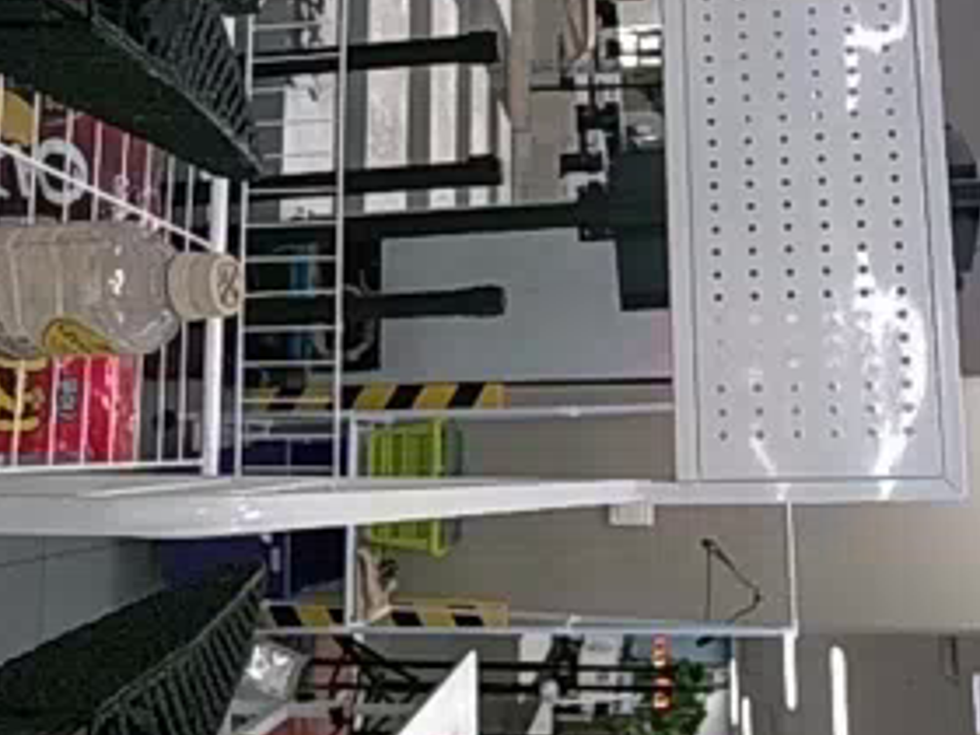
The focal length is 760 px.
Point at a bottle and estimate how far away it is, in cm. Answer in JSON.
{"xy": [64, 288], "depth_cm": 33.0}
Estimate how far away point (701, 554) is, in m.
2.101
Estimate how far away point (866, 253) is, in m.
0.522
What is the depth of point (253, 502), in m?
0.305
